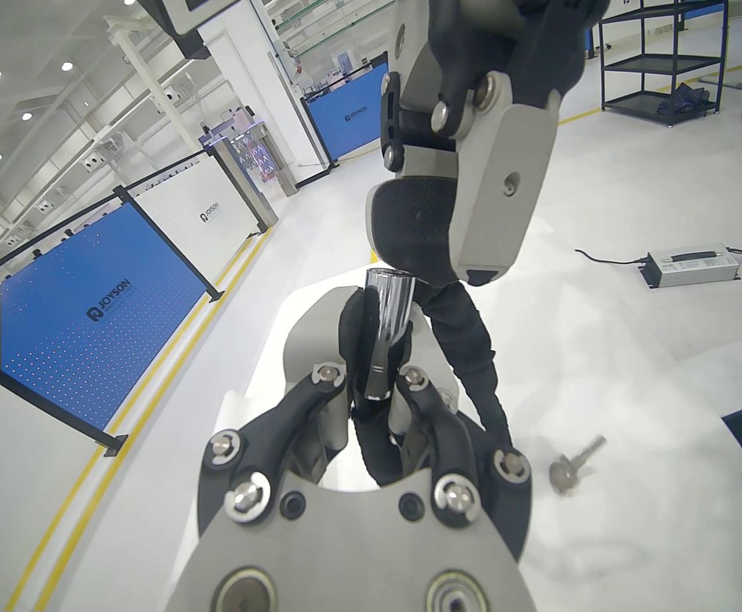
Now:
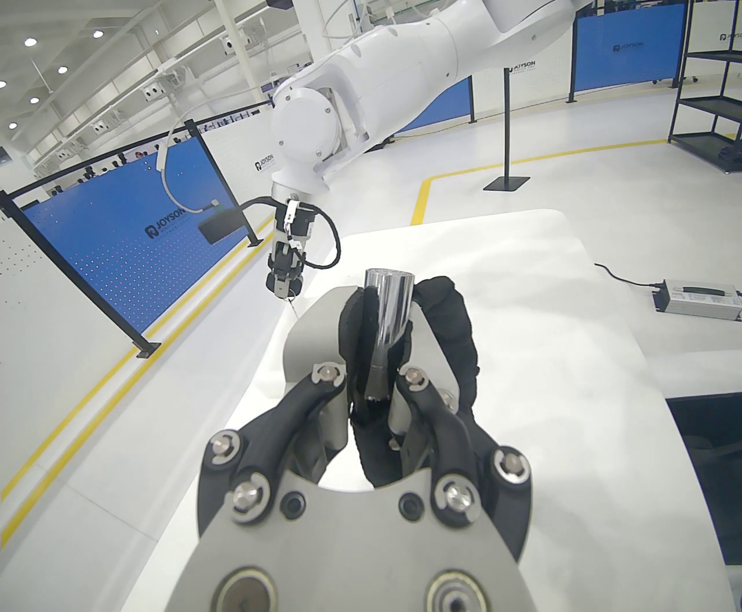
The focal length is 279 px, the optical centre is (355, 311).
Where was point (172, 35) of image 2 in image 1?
[102, 104]
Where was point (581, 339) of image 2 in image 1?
[632, 418]
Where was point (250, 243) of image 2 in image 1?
[211, 298]
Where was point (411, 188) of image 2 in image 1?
[366, 208]
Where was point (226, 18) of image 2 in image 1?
[149, 81]
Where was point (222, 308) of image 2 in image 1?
[190, 378]
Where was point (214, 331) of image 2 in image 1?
[183, 408]
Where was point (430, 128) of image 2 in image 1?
[373, 144]
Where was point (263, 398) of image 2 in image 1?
hidden
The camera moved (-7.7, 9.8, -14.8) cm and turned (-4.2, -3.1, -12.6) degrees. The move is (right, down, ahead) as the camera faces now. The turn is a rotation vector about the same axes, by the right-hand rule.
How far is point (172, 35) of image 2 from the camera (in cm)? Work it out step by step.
In image 1: (102, 104)
Lens distortion: too large to triangulate
Estimated depth ≈ 421.6 cm
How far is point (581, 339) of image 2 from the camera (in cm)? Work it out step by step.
In image 1: (632, 418)
Lens distortion: too large to triangulate
Estimated depth ≈ 38.6 cm
